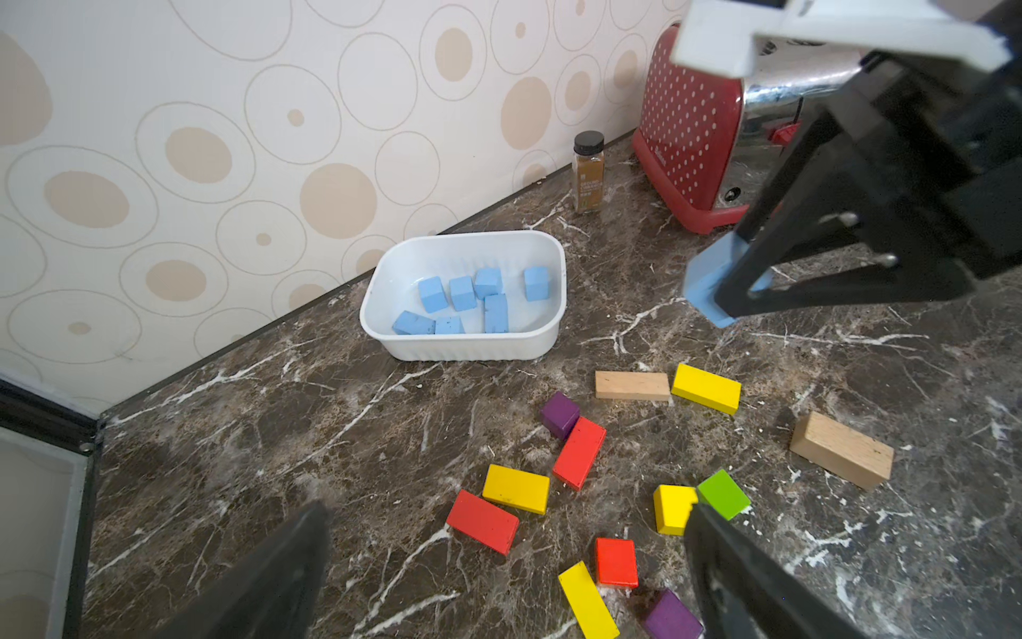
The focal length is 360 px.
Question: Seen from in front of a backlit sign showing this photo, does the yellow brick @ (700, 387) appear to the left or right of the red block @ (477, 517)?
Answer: right

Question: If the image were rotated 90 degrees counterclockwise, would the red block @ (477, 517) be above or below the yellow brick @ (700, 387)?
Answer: below

